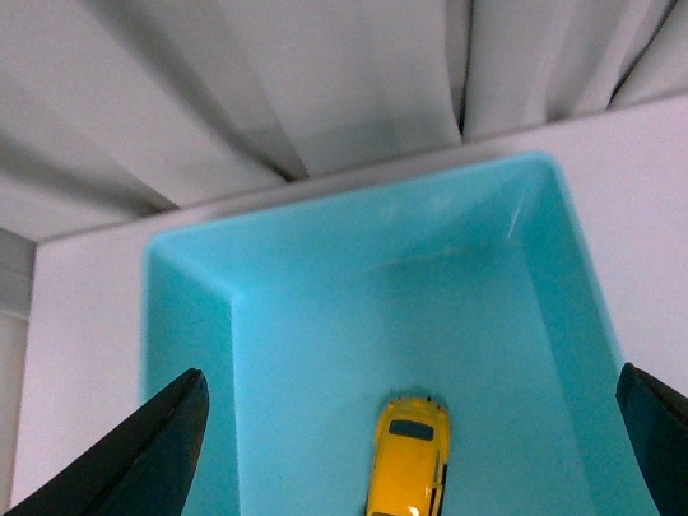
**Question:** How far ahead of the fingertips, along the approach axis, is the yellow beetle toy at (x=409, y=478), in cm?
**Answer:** 11.0 cm

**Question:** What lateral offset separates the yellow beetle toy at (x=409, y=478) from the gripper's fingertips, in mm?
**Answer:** 20 mm right

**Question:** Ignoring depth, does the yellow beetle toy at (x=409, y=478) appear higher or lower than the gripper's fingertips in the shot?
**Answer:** lower

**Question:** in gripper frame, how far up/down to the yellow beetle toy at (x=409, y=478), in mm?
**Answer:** 177 mm down

